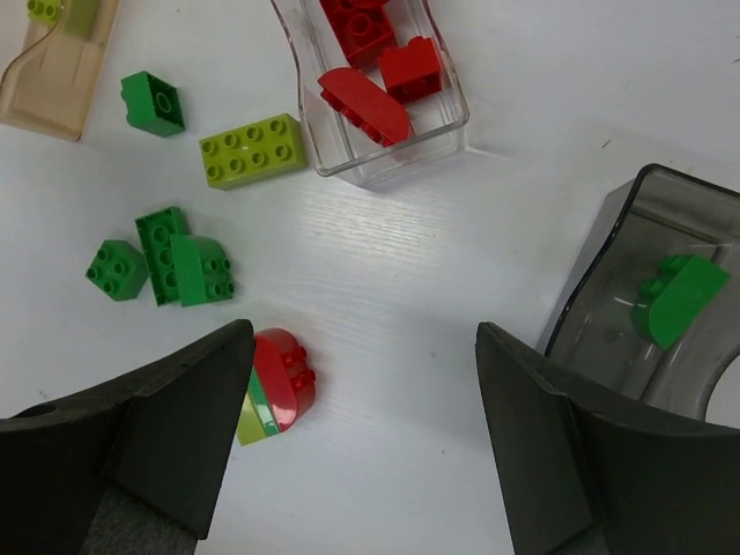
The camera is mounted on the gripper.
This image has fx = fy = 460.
- If the photo is cropped starting at the lower edge, would the green brick at (117,271) be removed before the green lego at (260,150)?
= yes
- Turned upside down by a half turn, would the image show the green brick at (117,271) in its right half?
= yes
- If the camera wanted to lean toward the green brick at (117,271), which way would it lean, left or right?
= left
